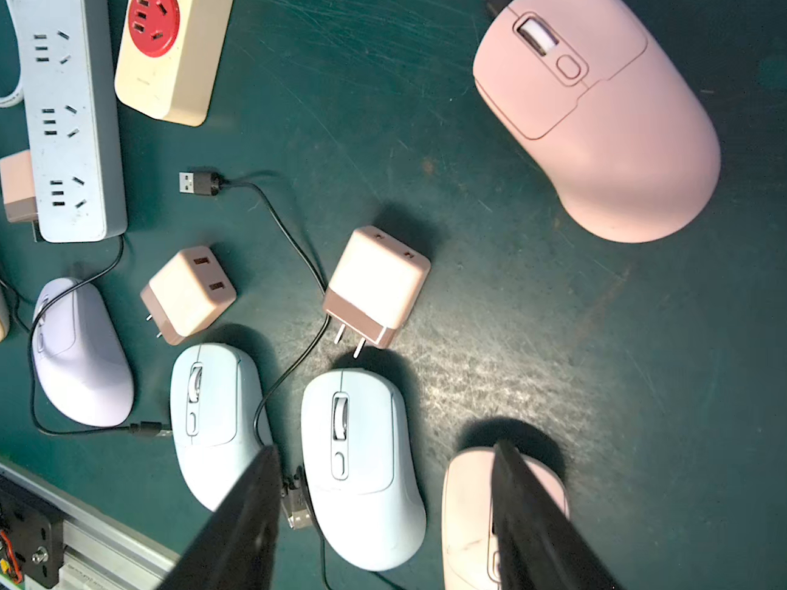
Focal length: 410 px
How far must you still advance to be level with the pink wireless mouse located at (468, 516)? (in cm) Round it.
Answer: 6 cm
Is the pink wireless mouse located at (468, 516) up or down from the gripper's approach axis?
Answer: down
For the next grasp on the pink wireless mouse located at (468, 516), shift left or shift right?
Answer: right
